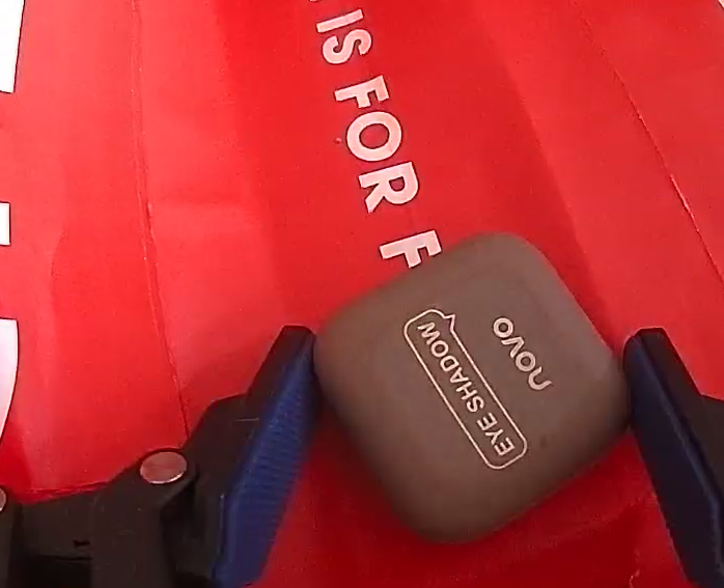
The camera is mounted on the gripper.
| point (50, 34) distance from viewpoint | 13.1cm |
| closer to viewer point (622, 557) vs point (620, 196) | point (622, 557) |
| d(point (111, 513), point (622, 557)) | 8.7cm |
| estimated depth of point (428, 88) | 14.5cm |
